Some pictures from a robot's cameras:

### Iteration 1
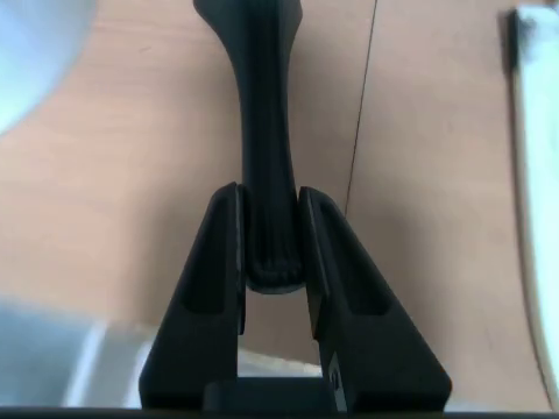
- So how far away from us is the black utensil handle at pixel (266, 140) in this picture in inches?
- I'd say 5.2 inches.
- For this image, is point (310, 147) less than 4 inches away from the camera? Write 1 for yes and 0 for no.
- 0
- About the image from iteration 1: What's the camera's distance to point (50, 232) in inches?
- Somewhere near 6.7 inches.

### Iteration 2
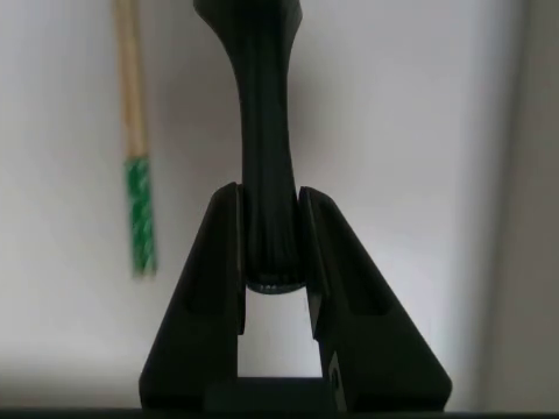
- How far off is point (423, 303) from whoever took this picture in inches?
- About 9.9 inches.
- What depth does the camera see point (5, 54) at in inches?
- About 8.3 inches from the camera.
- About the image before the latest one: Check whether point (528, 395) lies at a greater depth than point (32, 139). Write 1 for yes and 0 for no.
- 0
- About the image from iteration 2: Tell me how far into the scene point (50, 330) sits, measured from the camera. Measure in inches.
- It's about 9.0 inches away.
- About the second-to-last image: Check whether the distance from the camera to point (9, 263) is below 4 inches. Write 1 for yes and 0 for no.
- 0
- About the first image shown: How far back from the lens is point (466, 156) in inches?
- It's roughly 7.4 inches from the lens.
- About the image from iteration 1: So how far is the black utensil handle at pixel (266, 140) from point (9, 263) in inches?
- About 5.3 inches.
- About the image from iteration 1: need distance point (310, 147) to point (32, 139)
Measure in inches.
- Around 5.6 inches, point to point.
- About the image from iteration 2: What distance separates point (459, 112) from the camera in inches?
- I'd estimate 10.0 inches.
